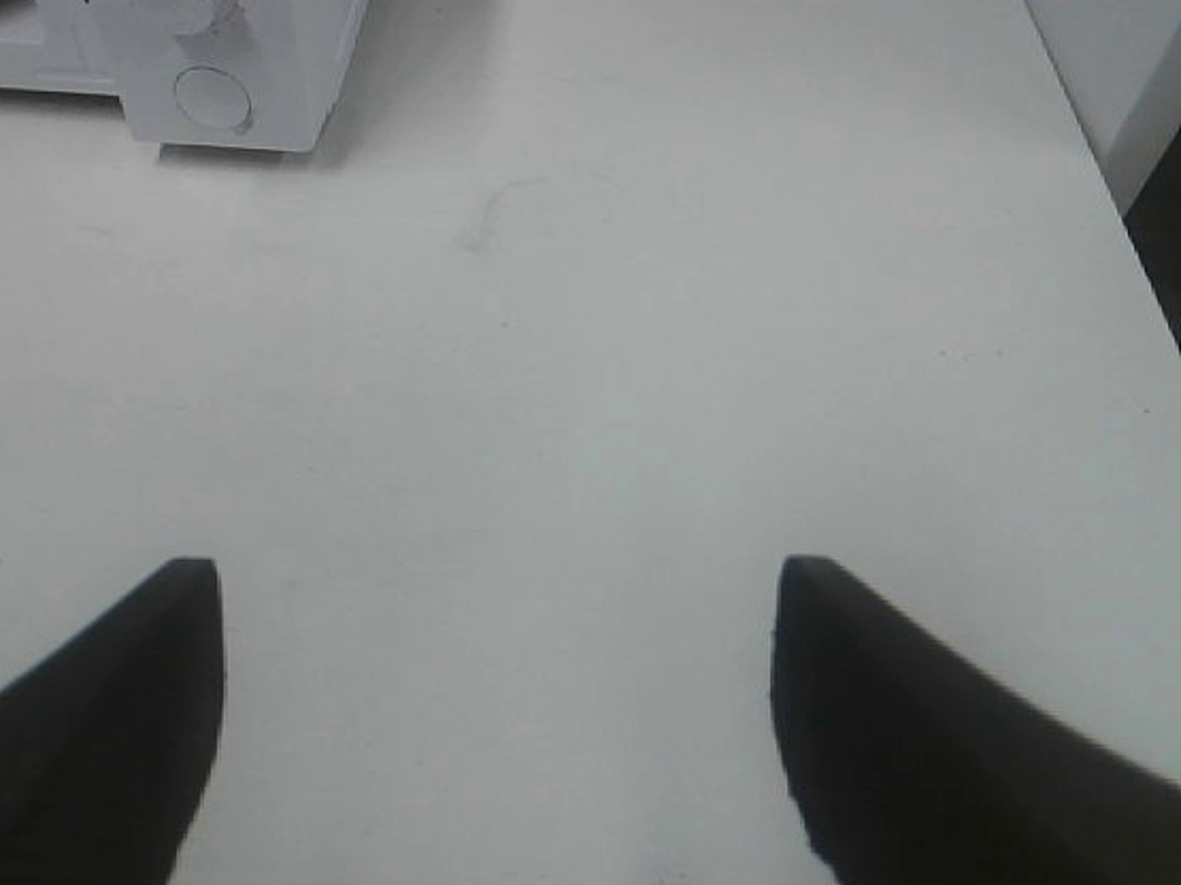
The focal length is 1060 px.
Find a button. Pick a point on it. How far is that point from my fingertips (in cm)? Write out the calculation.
Where the fingertips would meet: pixel (502, 631), depth ≈ 12.0 cm
Button: pixel (213, 98), depth ≈ 50.3 cm
Forward = object depth - fingertip depth = 50.3 - 12.0 = 38.3 cm
Right of the fingertips ≈ -13.5 cm
Down from the fingertips ≈ -15.2 cm
Total distance = √(forward² + right² + down²) = √(38.3² + (-13.5)² + (-15.2)²) = 43.4 cm
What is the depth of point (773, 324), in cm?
47.0
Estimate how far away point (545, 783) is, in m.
0.341
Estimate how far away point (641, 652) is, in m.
0.369
